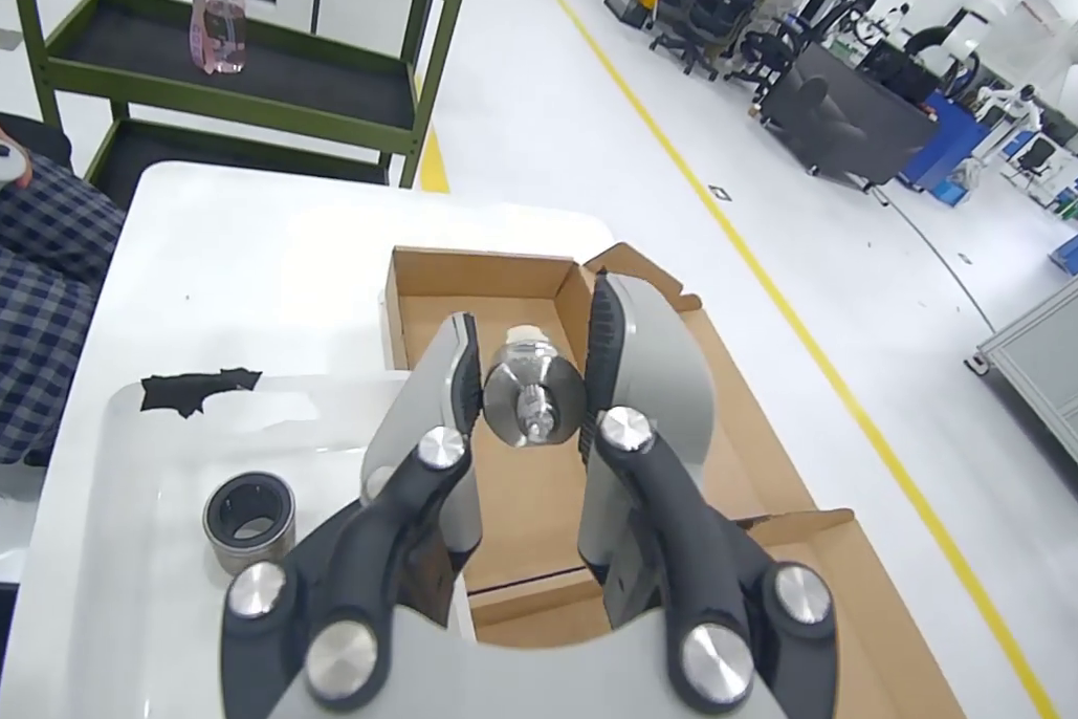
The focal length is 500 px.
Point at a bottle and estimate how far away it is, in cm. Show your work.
Pixel: (217, 38)
Endpoints: (193, 11), (245, 14)
Size in pixels = √((245 − 193)² + (14 − 11)²) = 52 px
Real size ≈ 9.0 cm
Distance from the camera = focal length × real size / size in pixels = 500 × 9.0 / 52 = 86.5 cm
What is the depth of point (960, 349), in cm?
222.2
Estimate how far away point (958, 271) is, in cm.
289.8
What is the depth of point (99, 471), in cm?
27.5
